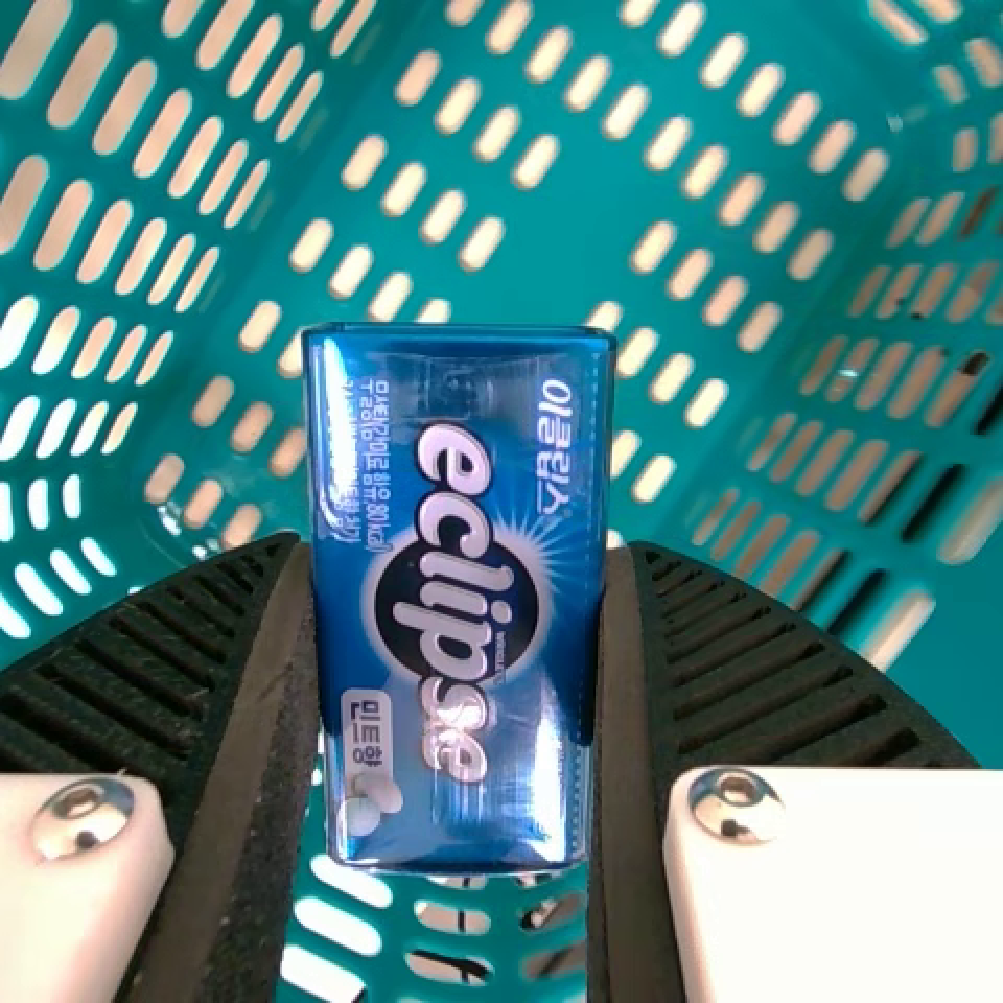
**Question:** How long is the blue box at <460, 439> at its longest point? Use metres.
**Answer:** 0.077 m.

**Question:** Which has the lower depth value, the blue box at <460, 439> or the basket at <868, 235>?
**Answer:** The blue box.

**Question:** I'm curious how wide the blue box at <460, 439> is. Use metres.
**Answer:** 0.038 m.

